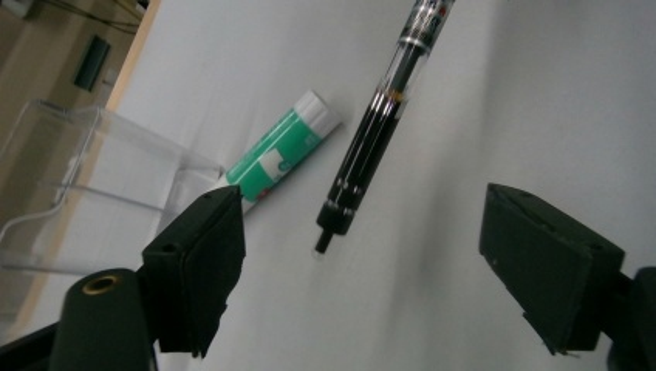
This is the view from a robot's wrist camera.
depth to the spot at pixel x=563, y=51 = 14.5 centimeters
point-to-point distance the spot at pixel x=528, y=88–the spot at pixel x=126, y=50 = 165.9 centimeters
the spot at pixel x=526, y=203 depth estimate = 7.9 centimeters
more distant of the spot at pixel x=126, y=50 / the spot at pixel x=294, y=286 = the spot at pixel x=126, y=50
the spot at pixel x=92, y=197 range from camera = 17.0 centimeters
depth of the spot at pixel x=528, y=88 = 14.8 centimeters
